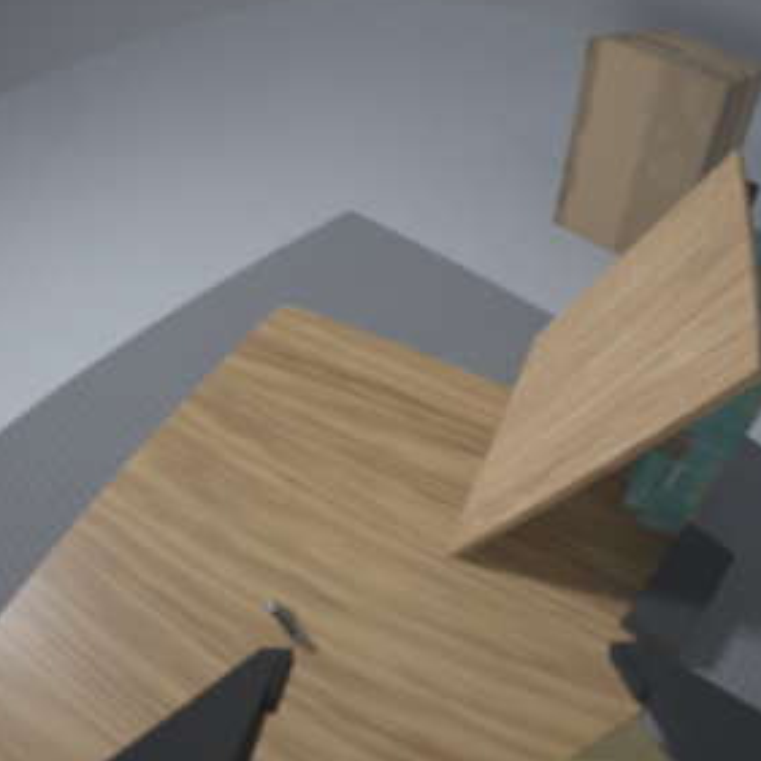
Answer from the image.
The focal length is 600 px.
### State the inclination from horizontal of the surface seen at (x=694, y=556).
0°

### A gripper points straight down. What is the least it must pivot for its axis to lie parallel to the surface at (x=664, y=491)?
0°

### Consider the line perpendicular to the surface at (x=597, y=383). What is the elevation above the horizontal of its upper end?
25°

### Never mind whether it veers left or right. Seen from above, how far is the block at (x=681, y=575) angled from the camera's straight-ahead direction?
45°

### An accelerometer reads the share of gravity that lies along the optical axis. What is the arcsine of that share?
47°

